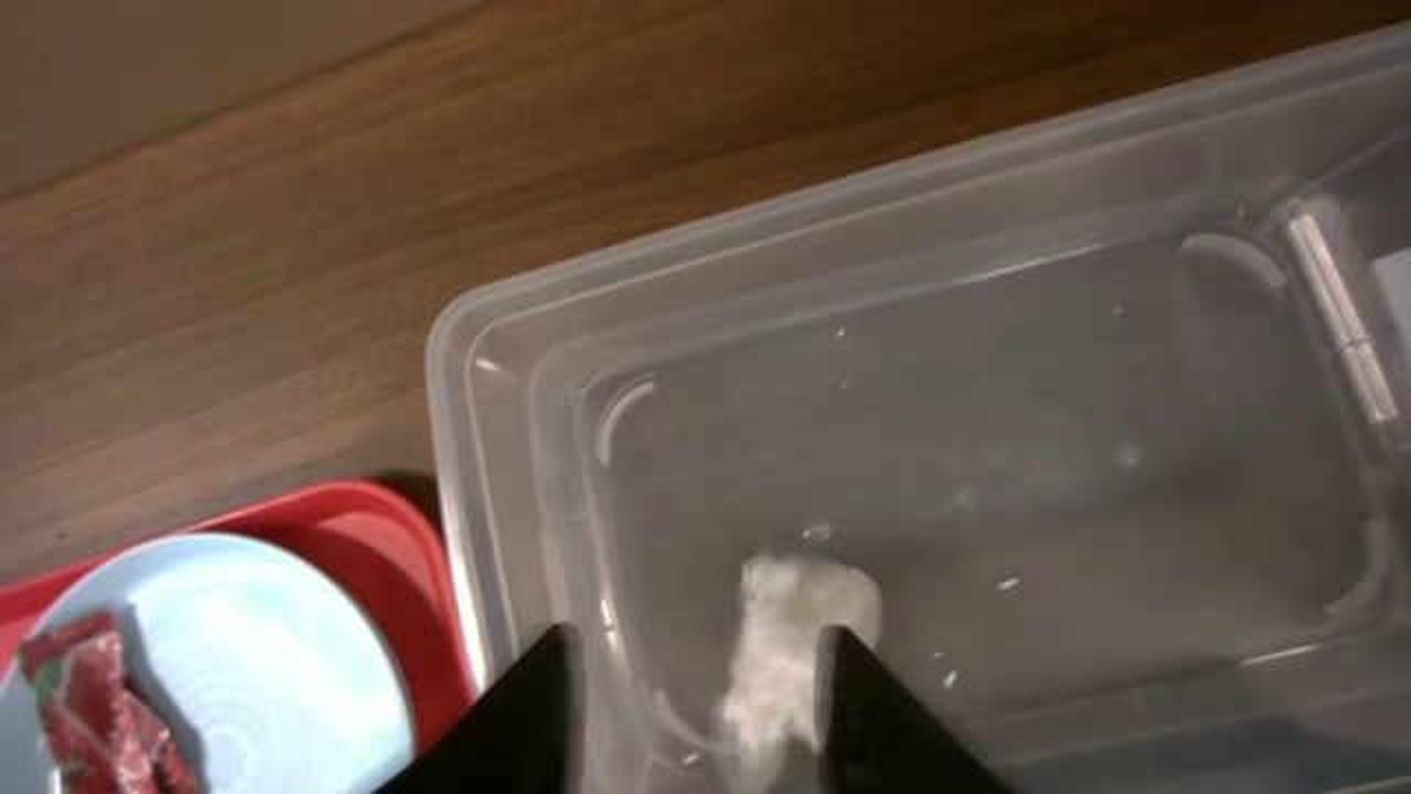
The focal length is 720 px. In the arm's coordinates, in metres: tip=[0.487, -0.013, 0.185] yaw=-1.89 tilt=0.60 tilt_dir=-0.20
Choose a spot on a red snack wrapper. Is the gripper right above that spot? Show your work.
Red snack wrapper: pixel (115, 750)
Going straight down, the gripper lands at: (740, 566)
Error right in the image ≈ -0.250 m
Error up in the image ≈ -0.074 m
Image right, in the arm's axes = (cos(yaw), sin(yaw)) = (cos(-1.89), sin(-1.89)) = (-0.314, -0.949)
Image up, in the arm's axes = (-sin(yaw), cos(yaw)) = (0.949, -0.314)
Move = error right * image right + error up * image up = -0.250 * (-0.314, -0.949) + (-0.074) * (0.949, -0.314) = (0.008, 0.260) m
Target = tip + move = (0.487, -0.013) + (0.008, 0.260) = (0.495, 0.247) m
Length of the move = sqrt(0.008^2 + 0.260^2) = 0.260 m
Lined up (within 0.02 m)? 0.260 >= 0.02, so no
